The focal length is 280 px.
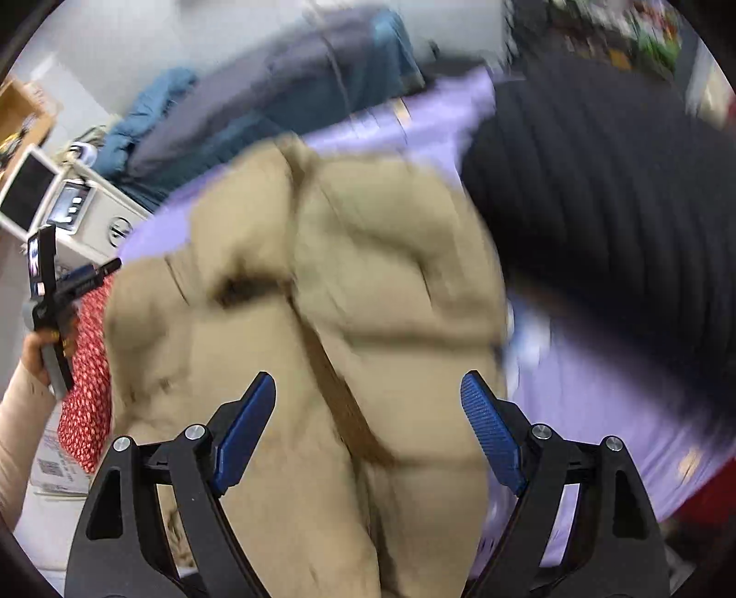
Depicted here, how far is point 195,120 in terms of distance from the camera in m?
0.763

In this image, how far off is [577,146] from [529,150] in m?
0.032

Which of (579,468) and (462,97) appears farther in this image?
(462,97)

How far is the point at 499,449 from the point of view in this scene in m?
0.078

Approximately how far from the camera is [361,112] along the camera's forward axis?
2.527ft

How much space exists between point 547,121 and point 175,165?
1.367 m

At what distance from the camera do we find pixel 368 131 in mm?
424

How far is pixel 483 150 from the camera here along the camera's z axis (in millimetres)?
152

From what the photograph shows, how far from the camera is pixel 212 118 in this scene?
2.409 feet

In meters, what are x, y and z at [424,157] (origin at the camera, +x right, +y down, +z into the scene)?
(0.082, -0.197, 0.359)

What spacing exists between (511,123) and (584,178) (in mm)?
59

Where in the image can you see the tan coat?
(368,295)

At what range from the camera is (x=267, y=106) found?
69.7 cm

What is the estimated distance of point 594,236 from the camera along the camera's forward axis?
0.115 meters

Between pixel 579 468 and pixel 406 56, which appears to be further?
pixel 406 56

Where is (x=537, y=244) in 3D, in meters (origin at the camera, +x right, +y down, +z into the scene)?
(0.105, -0.032, 0.149)

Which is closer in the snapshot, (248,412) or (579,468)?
(579,468)

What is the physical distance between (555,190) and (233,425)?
0.619 ft
